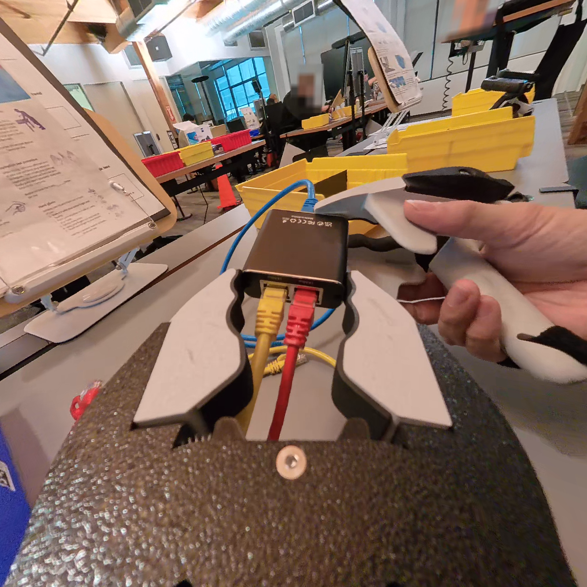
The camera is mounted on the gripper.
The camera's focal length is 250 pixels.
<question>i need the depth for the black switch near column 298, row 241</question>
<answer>~5.3 inches</answer>
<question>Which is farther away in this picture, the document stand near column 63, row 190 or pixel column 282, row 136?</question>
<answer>pixel column 282, row 136</answer>
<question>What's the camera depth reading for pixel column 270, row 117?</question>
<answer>~136.6 inches</answer>
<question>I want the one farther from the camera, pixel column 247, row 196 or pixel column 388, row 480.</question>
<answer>pixel column 247, row 196</answer>
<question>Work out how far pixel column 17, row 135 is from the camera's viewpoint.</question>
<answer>~13.7 inches</answer>
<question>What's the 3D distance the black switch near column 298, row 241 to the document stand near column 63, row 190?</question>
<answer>~17.1 inches</answer>
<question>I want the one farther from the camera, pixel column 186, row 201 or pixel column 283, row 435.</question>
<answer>pixel column 186, row 201</answer>
